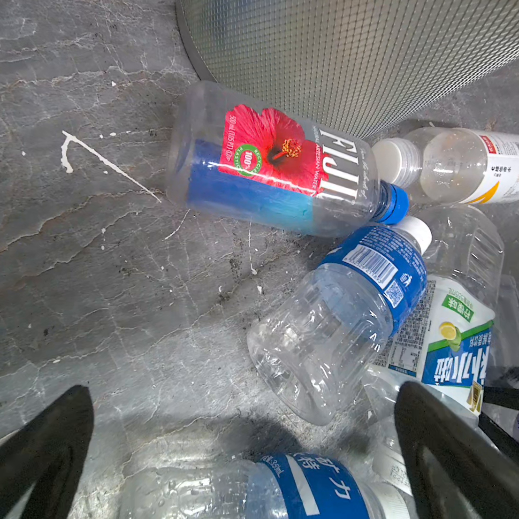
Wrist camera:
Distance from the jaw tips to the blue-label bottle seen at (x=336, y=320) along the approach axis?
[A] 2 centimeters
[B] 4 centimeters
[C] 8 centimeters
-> C
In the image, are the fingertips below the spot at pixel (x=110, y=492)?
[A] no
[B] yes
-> A
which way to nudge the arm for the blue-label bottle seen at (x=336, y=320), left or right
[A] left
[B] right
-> B
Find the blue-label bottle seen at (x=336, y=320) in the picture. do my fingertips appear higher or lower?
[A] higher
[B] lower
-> B
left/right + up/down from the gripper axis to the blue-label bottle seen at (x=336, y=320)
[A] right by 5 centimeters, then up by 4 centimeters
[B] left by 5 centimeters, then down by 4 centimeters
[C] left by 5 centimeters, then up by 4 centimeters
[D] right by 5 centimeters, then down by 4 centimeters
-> D
